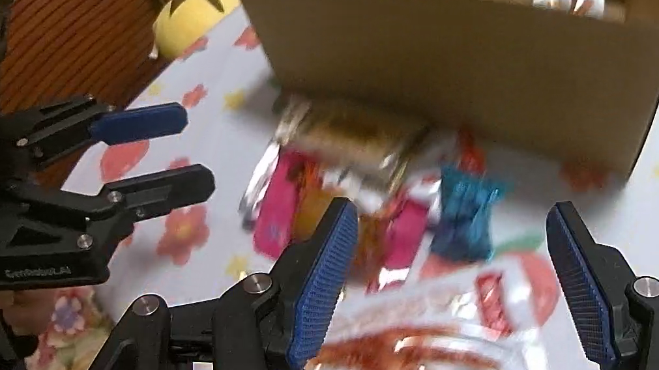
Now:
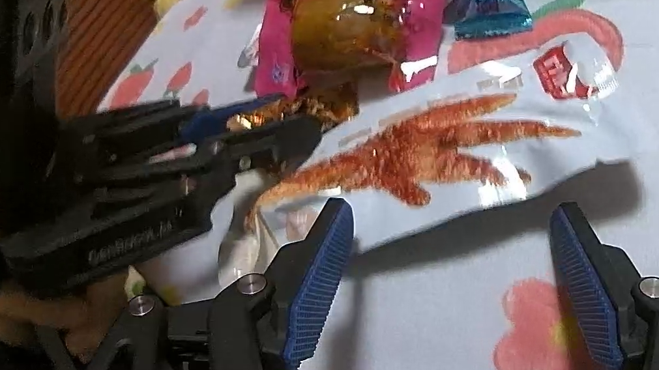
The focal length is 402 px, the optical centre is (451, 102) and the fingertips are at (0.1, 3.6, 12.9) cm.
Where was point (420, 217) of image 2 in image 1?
out of view
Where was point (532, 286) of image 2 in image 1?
out of view
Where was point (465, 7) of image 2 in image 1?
[442, 233]
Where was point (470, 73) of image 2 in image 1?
[433, 288]
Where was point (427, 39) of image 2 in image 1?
[405, 252]
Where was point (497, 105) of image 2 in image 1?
[449, 333]
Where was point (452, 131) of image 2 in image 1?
[415, 350]
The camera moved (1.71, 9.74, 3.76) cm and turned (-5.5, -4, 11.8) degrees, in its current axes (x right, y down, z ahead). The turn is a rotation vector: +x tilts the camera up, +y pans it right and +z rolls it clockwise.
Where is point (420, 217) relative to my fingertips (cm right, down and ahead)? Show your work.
Same point in image 1: out of view, so can't triangulate
Depth ≈ 12.8 cm
Right of the camera = (x - centre x) * depth / focal length = (420 - 451) * 12.8 / 402 = -1.0 cm
Down from the camera = (y - centre y) * depth / focal length = (217 - 102) * 12.8 / 402 = 3.7 cm
From the fingertips = (right, down, depth) - fingertips = (-1.0, 3.7, 12.8) - (0.1, 3.6, 12.9) = (-1.1, 0.1, -0.1) cm
Between the fingers? yes
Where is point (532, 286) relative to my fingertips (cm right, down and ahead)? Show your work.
Same point in image 1: out of view, so can't triangulate
Depth ≈ 11.5 cm
Right of the camera ≈ 2.5 cm
Down from the camera ≈ 5.8 cm
From the fingertips = (right, down, depth) - fingertips = (2.5, 5.8, 11.5) - (0.1, 3.6, 12.9) = (2.4, 2.2, -1.4) cm
Between the fingers? maybe
